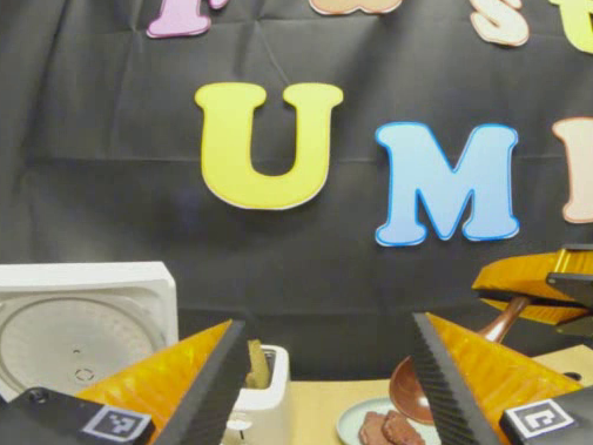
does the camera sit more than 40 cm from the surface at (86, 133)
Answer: yes
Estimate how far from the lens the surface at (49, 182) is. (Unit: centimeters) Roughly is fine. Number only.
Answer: 85
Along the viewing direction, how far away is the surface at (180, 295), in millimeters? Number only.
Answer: 872
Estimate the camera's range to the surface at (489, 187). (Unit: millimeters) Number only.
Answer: 787
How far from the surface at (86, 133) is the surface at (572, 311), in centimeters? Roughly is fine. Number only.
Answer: 106
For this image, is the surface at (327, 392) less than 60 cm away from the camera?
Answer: no
